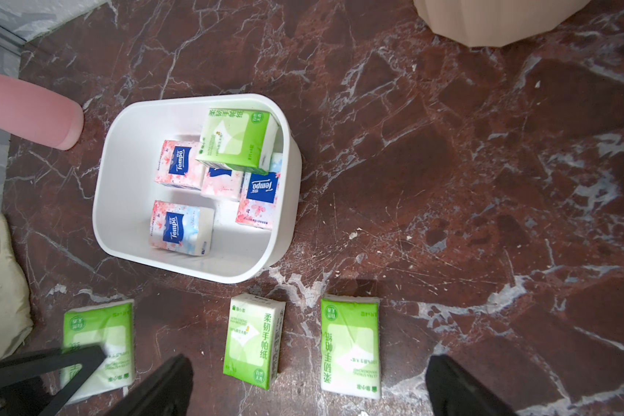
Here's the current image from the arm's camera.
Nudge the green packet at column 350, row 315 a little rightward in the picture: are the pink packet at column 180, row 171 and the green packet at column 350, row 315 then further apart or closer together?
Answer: Further apart.
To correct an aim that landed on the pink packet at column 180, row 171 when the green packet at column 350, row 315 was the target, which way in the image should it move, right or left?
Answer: Right.
